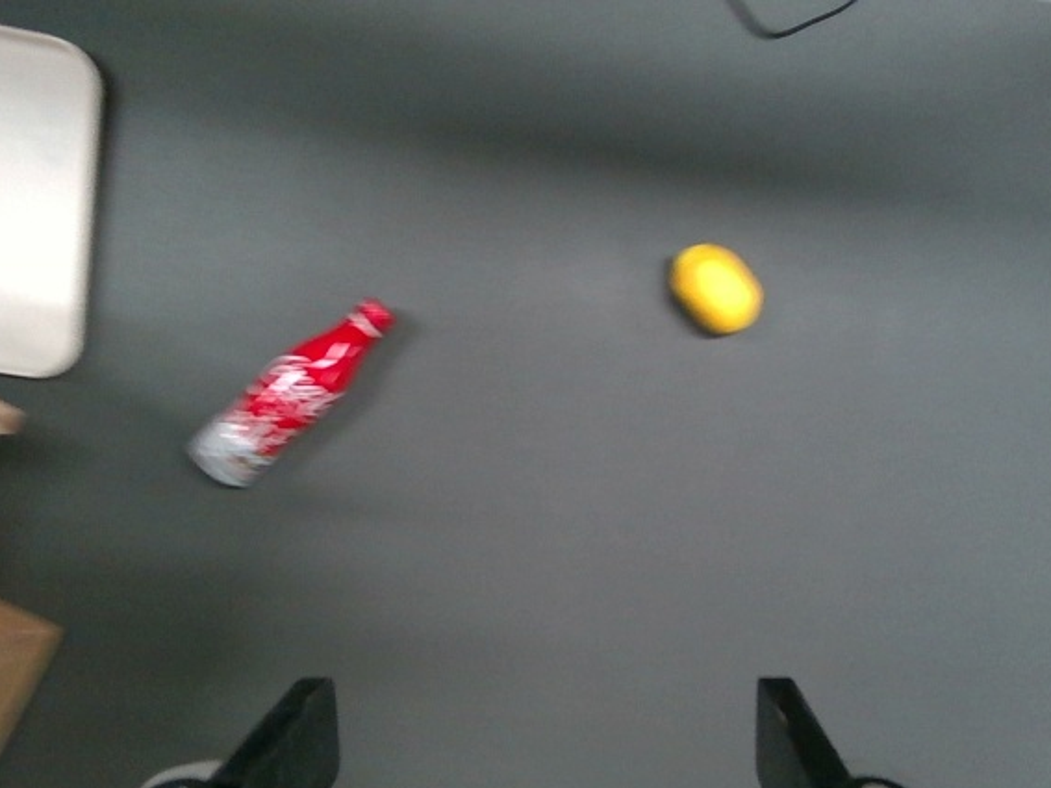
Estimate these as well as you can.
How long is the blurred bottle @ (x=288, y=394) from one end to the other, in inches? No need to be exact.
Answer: 8 in
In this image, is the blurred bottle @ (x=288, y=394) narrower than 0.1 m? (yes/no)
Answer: Yes
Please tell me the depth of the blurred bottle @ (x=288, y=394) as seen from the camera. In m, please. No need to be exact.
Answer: 0.57 m
